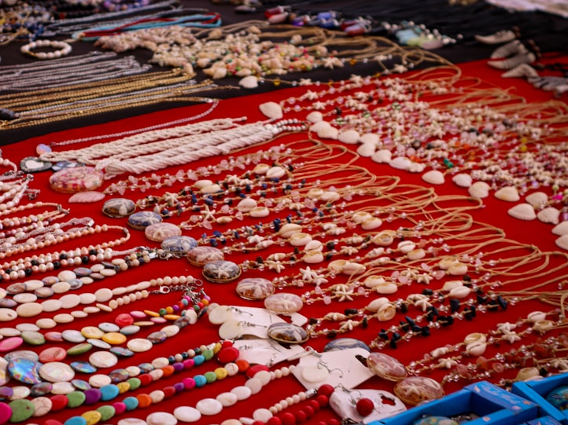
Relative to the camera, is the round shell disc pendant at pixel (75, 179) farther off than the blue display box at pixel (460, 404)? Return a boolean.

True

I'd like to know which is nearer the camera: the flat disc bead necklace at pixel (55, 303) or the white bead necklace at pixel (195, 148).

flat disc bead necklace

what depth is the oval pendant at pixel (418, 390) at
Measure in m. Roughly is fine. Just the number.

0.73

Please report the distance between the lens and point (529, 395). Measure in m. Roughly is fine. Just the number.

0.71

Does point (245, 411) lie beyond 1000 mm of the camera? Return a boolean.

False

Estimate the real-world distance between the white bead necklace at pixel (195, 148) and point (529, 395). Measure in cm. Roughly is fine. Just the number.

41

